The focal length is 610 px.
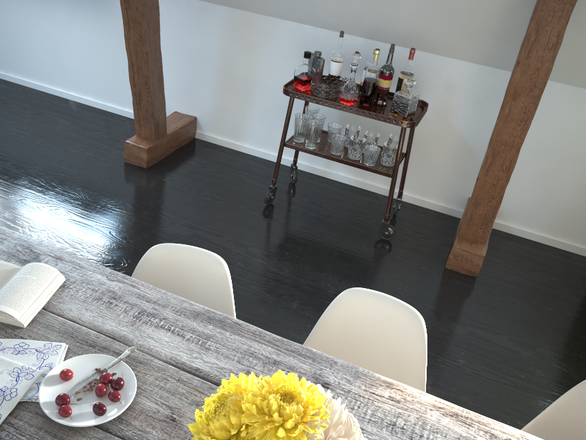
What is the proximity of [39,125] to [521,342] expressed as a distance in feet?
11.0

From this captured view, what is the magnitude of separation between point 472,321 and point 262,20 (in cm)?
218

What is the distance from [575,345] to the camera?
116 inches

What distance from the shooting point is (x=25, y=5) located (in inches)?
173

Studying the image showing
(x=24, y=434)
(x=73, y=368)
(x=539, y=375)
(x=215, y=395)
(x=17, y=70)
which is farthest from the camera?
(x=17, y=70)

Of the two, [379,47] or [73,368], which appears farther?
[379,47]

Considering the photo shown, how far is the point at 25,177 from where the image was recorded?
3565 millimetres

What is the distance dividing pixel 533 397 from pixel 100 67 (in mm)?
3556

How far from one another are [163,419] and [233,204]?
2.40m

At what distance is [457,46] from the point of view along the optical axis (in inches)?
131

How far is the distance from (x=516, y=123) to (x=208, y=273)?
1.78 metres

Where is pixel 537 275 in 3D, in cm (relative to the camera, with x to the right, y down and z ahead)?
(136, 31, 342)

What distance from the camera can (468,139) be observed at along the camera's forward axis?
3628 mm

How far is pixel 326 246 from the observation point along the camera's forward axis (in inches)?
133

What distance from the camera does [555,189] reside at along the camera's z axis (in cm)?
357

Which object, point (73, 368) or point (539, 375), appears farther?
point (539, 375)

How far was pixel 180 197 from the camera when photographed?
3.61 metres

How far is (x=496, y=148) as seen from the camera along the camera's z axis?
298cm

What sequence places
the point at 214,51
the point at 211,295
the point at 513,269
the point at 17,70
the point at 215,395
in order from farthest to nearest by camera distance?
1. the point at 17,70
2. the point at 214,51
3. the point at 513,269
4. the point at 211,295
5. the point at 215,395

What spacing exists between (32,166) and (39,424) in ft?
9.13

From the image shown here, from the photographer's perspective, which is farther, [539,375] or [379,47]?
[379,47]

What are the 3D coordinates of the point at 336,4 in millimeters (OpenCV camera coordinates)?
(240, -1204, 3400)

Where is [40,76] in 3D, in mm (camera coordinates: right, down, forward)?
(-1965, -1113, 4658)
